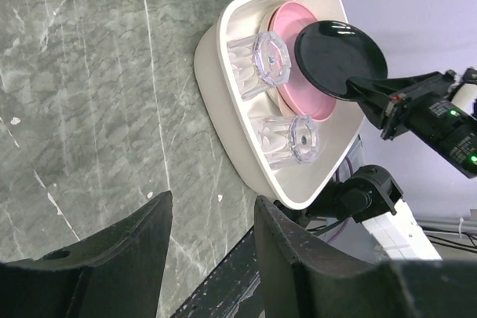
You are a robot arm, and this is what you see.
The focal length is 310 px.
- Image-space vertical direction needed to move the black plate near <334, 52> onto the pink plate near <307, 100>: up or down?
= down
- which way must the black plate near <334, 52> travel sideways to end up centred in the photo?
= left
- Is the pink plate near <307, 100> hovering to the left of the claw? Reply YES or NO.
= NO.
